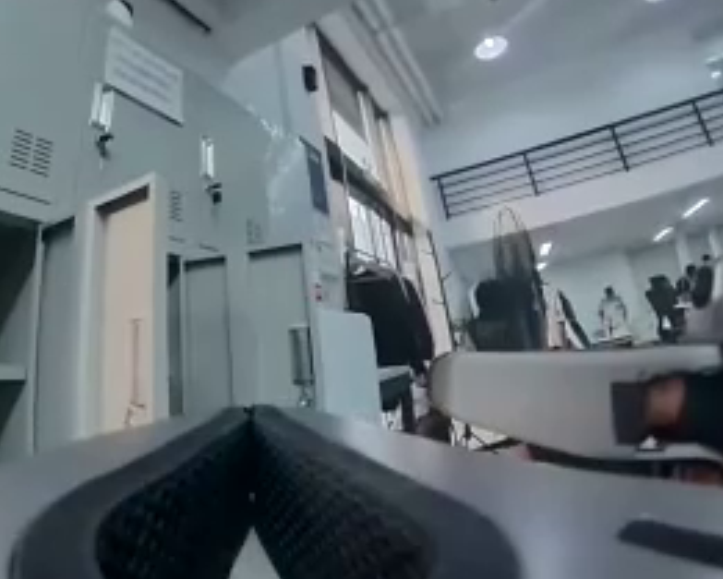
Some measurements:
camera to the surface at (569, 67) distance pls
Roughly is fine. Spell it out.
Six hundred five centimetres
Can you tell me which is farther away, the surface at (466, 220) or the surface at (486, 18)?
The surface at (466, 220)
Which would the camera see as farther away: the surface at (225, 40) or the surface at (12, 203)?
The surface at (225, 40)
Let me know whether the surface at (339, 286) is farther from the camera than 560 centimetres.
No
